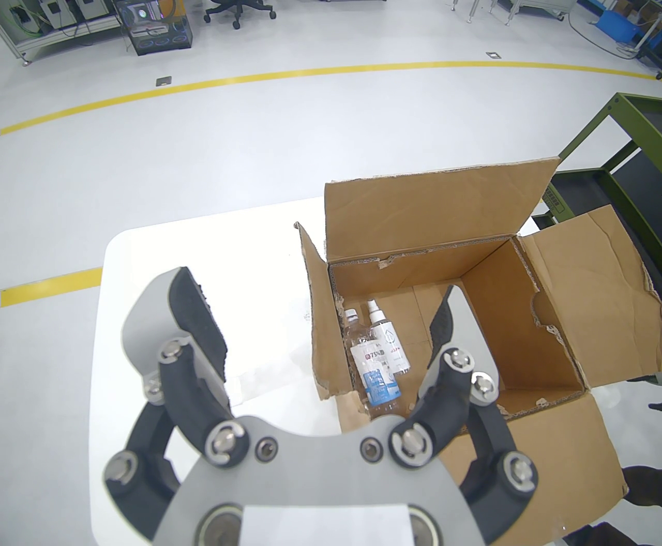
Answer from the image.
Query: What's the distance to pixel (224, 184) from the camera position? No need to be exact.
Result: approx. 139 cm
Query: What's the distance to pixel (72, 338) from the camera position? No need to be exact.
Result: approx. 101 cm
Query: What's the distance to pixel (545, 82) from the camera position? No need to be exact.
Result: approx. 203 cm
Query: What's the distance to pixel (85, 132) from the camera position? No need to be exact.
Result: approx. 152 cm
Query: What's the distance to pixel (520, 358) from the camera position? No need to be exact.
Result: approx. 40 cm
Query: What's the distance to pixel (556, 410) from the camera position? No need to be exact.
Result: approx. 27 cm
